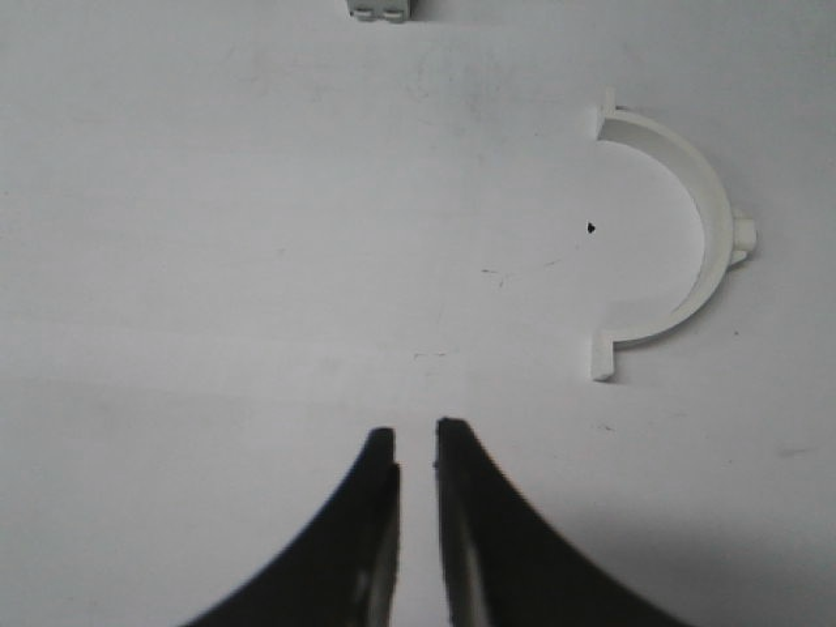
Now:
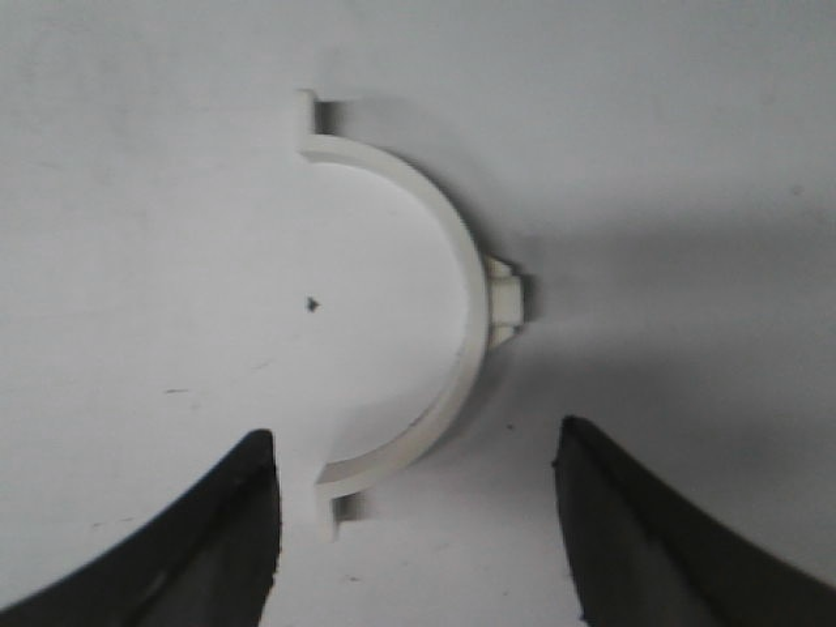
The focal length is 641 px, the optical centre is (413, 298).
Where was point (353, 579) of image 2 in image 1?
[607, 428]
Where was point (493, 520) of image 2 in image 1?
[721, 400]
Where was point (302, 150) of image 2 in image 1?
[604, 123]
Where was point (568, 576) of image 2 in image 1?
[782, 453]
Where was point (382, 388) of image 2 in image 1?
[638, 291]
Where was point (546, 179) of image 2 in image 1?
[764, 169]
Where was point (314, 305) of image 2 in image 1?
[592, 228]
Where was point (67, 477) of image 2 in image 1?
[401, 319]
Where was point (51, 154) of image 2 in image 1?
[428, 115]
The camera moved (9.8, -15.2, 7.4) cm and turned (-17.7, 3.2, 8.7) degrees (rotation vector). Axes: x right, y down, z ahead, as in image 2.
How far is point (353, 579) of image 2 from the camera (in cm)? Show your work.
Same point in image 1: (607, 428)
Lens distortion: small
Corrected for the turn = (607, 428) rotated by (17.7, -3.2, -8.7) degrees = (569, 201)
Disparity in y = 201 - 579 = -378 px
Pixels from centre = 201 - 298 = -97 px
Depth = (focal length * move down - pixels from centre * move ahead) / disparity = (641 * (-15.2) - (-97) * 7.4) / (-378) = (-9743.2 - (-717.8)) / (-378) = -9025.4 / (-378) = 23.9 cm
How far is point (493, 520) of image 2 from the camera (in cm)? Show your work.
Same point in image 1: (721, 400)
Lens distortion: small
Corrected for the turn = (721, 400) rotated by (17.7, -3.2, -8.7) degrees = (677, 156)
Disparity in y = 156 - 520 = -364 px
Pixels from centre = 156 - 298 = -142 px
Depth = (focal length * move down - pixels from centre * move ahead) / disparity = (641 * (-15.2) - (-142) * 7.4) / (-364) = (-9743.2 - (-1050.8)) / (-364) = -8692.4 / (-364) = 23.9 cm
